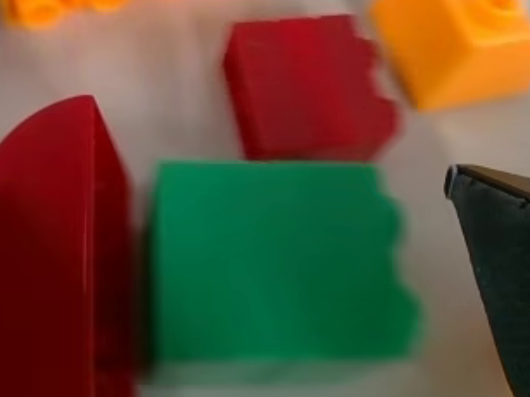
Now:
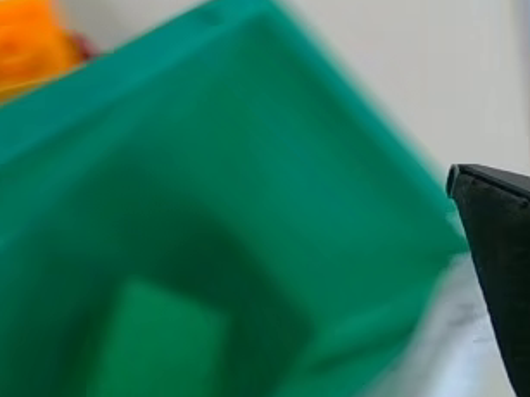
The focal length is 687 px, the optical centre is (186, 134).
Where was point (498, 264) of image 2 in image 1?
on the gripper
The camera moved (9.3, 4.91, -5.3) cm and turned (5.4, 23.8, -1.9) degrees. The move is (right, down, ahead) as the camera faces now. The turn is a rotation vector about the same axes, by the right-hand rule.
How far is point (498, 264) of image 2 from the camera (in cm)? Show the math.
Match in image 1: it moves with the camera, so can't triangulate
Depth ≈ 8.9 cm
